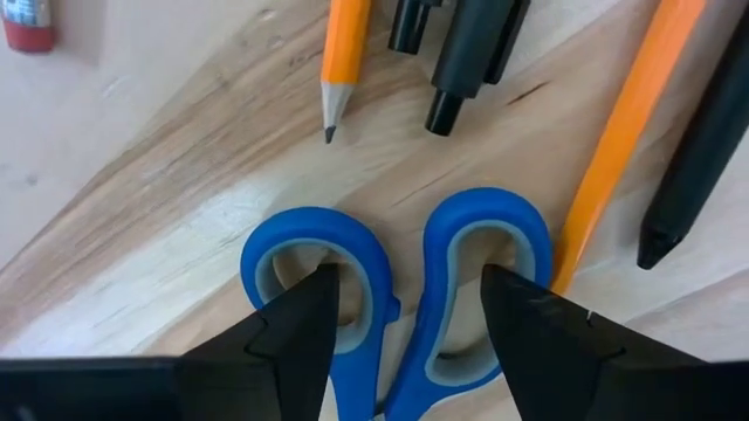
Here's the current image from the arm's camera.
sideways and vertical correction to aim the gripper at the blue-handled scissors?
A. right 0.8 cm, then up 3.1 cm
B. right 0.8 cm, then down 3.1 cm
B

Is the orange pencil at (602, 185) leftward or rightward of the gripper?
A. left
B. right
B

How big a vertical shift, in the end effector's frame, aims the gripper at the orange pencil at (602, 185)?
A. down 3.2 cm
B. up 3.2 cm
B

